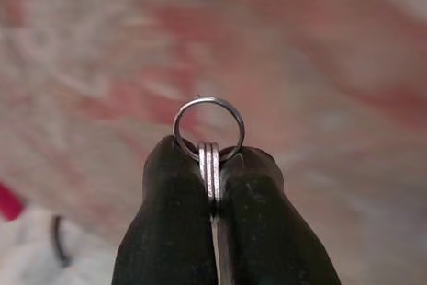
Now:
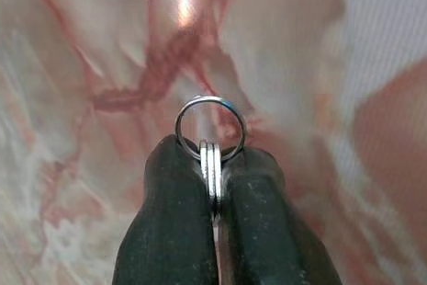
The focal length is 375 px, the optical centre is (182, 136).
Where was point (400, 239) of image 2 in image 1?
out of view
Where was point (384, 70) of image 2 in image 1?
out of view
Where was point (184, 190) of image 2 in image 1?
on the gripper
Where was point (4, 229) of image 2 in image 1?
out of view
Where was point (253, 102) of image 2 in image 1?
out of view
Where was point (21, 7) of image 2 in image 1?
out of view
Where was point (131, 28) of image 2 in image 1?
out of view
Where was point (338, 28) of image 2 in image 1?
out of view
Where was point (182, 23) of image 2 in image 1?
out of view
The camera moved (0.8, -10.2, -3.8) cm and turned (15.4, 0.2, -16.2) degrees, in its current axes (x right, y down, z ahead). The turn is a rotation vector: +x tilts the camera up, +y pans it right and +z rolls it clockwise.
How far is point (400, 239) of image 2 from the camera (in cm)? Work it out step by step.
Match in image 1: out of view, so can't triangulate
Depth ≈ 10.9 cm
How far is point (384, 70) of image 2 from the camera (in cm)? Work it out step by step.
Match in image 1: out of view, so can't triangulate
Depth ≈ 9.4 cm
